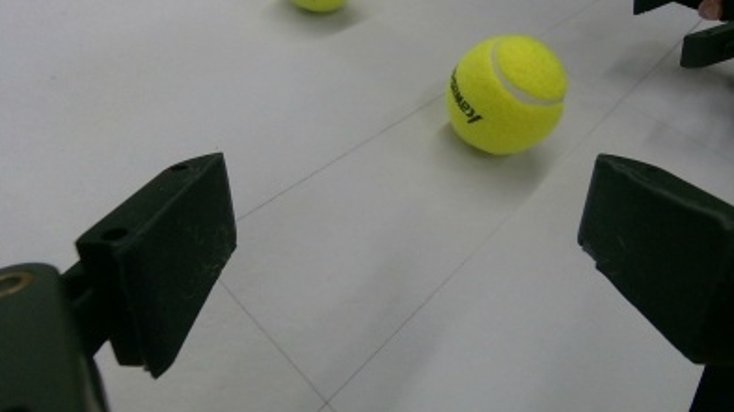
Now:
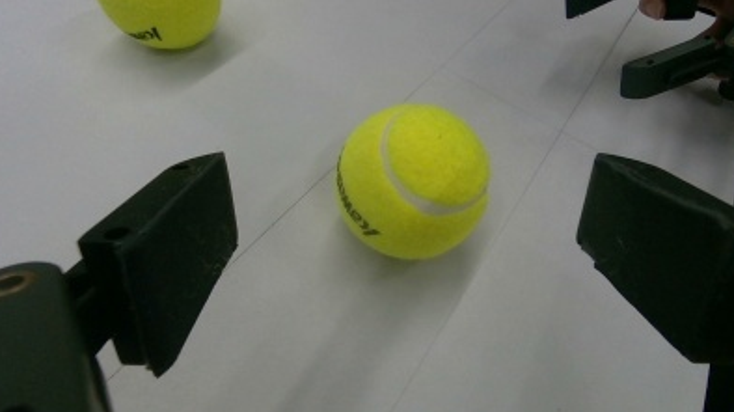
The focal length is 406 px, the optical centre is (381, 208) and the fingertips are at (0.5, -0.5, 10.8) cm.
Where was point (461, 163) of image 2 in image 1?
[548, 70]
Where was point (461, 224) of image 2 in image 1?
[543, 117]
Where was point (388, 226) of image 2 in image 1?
[490, 111]
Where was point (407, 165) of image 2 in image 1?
[510, 64]
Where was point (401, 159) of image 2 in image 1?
[505, 61]
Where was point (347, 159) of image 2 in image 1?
[462, 67]
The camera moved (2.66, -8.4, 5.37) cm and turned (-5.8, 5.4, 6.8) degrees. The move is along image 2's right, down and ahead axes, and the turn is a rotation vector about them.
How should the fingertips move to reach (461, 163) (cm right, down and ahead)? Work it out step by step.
Same point in image 1: (548, 70)
Lens distortion: small
Without the rotation = (548, 70) rotated by (5.8, -5.4, -6.8) degrees = (491, 11)
Disparity in y = 11 - 163 = -152 px
Pixels from centre = 11 - 208 = -197 px
Depth = (focal length * move down - pixels from centre * move ahead) / disparity = (406 * (-8.4) - (-197) * 5.37) / (-152) = (-3410.4 - (-1057.89)) / (-152) = -2352.51 / (-152) = 15.5 cm
Right of the camera = (x - centre x) * depth / focal length = (461 - 381) * 15.5 / 406 = 3.1 cm
Down from the camera = (y - centre y) * depth / focal length = (163 - 208) * 15.5 / 406 = -1.7 cm
Offset = (right, down, depth) - fingertips = (3.1, -1.7, 15.5) - (0.5, -0.5, 10.8) = (2.6, -1.2, 4.7) cm
Would closing now pinch that exact spot? no
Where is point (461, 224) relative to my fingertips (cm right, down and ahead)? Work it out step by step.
Same point in image 1: (543, 117)
Lens distortion: small
Without the rotation = (543, 117) rotated by (5.8, -5.4, -6.8) degrees = (490, 60)
Disparity in y = 60 - 224 = -164 px
Pixels from centre = 60 - 208 = -148 px
Depth = (focal length * move down - pixels from centre * move ahead) / disparity = (406 * (-8.4) - (-148) * 5.37) / (-164) = (-3410.4 - (-794.76)) / (-164) = -2615.64 / (-164) = 15.9 cm
Right of the camera = (x - centre x) * depth / focal length = (461 - 381) * 15.9 / 406 = 3.1 cm
Down from the camera = (y - centre y) * depth / focal length = (224 - 208) * 15.9 / 406 = 0.6 cm
Offset = (right, down, depth) - fingertips = (3.1, 0.6, 15.9) - (0.5, -0.5, 10.8) = (2.6, 1.1, 5.1) cm
Would closing now pinch that exact spot? no
